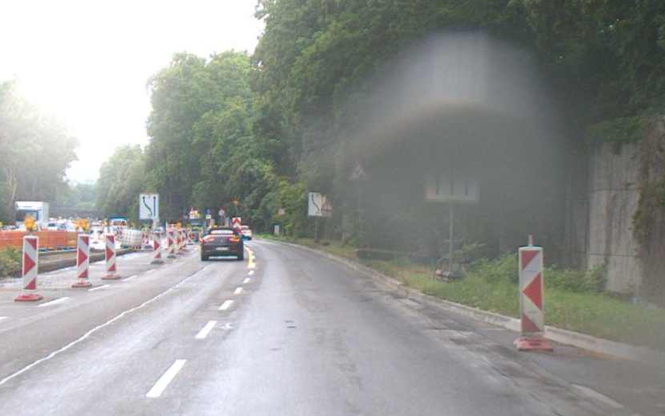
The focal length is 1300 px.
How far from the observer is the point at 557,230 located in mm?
44088

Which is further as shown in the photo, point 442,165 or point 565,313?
point 442,165

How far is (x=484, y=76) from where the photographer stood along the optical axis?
4003 centimetres

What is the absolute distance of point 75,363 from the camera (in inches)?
565

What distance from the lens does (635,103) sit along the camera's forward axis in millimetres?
32943

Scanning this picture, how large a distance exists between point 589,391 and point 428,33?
85.7 ft

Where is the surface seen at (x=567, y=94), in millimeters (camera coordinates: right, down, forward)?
(7604, -3497, 41999)

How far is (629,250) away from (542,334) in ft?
44.4

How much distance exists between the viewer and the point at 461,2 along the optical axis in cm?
3704

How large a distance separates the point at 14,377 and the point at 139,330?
5526mm

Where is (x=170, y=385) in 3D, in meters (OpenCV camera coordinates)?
(-1.55, 1.62, 12.37)

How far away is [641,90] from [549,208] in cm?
1135

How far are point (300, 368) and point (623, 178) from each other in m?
18.8

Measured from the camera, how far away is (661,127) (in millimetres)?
27236

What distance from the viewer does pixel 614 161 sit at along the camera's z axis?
31460mm

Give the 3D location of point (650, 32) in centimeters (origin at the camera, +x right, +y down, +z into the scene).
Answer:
(798, -421, 3267)

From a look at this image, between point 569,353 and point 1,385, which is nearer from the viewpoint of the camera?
point 1,385

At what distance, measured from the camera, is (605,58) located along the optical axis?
38.3 meters

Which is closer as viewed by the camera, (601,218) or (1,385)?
(1,385)

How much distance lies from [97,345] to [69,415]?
19.3 ft

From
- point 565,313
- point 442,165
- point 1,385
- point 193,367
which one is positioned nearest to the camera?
point 1,385

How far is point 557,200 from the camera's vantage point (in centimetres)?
4364

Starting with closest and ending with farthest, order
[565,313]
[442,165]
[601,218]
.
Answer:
[565,313] → [442,165] → [601,218]
